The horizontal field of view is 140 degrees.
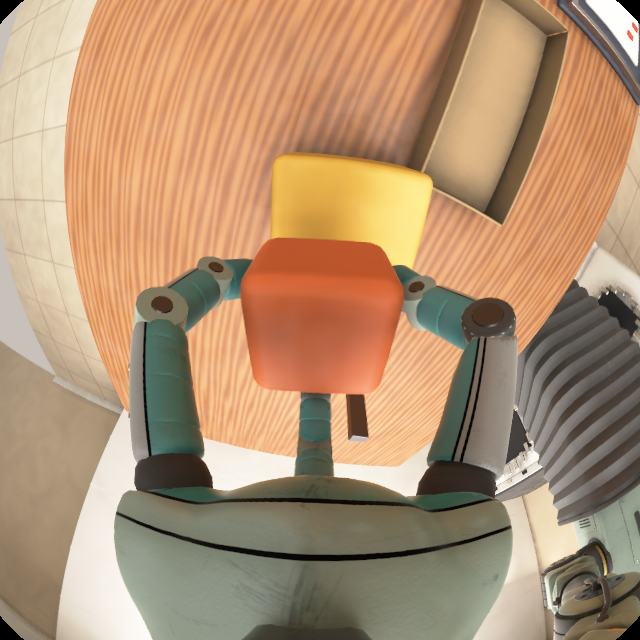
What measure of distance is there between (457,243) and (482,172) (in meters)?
0.091

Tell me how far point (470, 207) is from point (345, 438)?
0.509 metres

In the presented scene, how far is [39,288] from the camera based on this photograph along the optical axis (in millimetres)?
1214

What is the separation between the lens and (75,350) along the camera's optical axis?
1.609 meters

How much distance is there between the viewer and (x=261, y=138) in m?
0.210

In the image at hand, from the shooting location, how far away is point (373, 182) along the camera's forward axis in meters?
0.150

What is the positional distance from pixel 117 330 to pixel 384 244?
450 mm

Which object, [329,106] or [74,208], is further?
[74,208]

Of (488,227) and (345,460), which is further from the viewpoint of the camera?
(345,460)

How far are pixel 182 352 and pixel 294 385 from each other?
0.057 m

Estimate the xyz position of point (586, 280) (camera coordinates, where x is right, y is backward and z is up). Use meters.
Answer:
(1.386, -0.851, 0.205)

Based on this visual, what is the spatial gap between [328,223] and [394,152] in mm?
130

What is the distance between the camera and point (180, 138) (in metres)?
0.202

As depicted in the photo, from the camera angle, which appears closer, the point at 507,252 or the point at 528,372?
the point at 507,252

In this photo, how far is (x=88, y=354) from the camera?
162.3 cm

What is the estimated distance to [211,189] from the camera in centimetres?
24.0

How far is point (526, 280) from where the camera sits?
0.293 metres

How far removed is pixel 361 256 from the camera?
10.1cm

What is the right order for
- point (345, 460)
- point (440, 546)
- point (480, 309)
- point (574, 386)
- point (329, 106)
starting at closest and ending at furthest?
point (440, 546), point (480, 309), point (329, 106), point (574, 386), point (345, 460)

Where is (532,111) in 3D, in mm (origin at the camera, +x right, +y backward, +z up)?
(222, -145, 217)

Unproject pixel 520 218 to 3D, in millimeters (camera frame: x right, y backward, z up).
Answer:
(248, -242, 126)

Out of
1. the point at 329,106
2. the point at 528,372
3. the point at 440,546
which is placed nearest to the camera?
the point at 440,546

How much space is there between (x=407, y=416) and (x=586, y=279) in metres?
1.328
